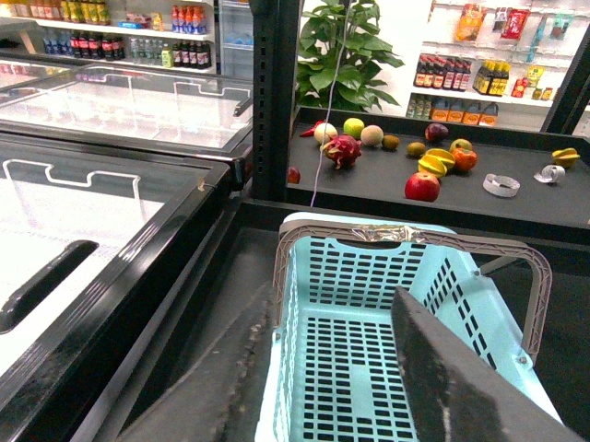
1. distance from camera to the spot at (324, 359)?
Approximately 60.0 cm
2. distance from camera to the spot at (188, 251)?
Approximately 65.9 cm
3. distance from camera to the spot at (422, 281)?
Approximately 64.7 cm
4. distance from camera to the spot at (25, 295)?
Approximately 44.1 cm
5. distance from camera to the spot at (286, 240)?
Approximately 38.4 cm
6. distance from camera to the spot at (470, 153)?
Approximately 127.2 cm
